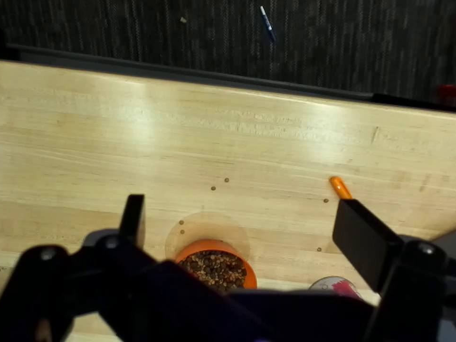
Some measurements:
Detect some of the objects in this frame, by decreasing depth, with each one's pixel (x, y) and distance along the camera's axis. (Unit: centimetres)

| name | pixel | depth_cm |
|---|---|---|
| round can | [341, 286] | 49.8 |
| orange bowl | [250, 282] | 48.3 |
| orange marker | [337, 184] | 45.7 |

